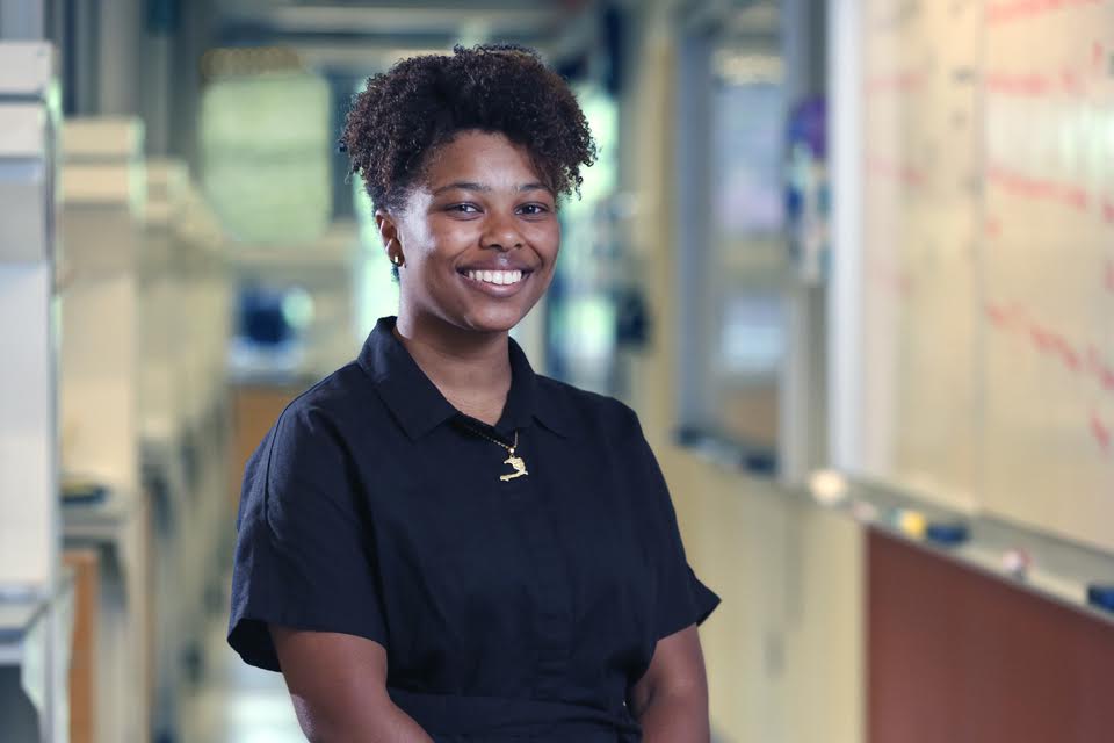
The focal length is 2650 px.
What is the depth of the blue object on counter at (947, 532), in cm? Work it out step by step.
Edge pixels: (925, 533), (969, 534)
Actual size ≈ 8.4 cm
Size in pixels = √((969 - 925)² + (534 - 533)²) = 44 px
Distance from the camera = focal length · actual size / size in pixels = 2650 · 8.4 / 44 = 505.9 cm
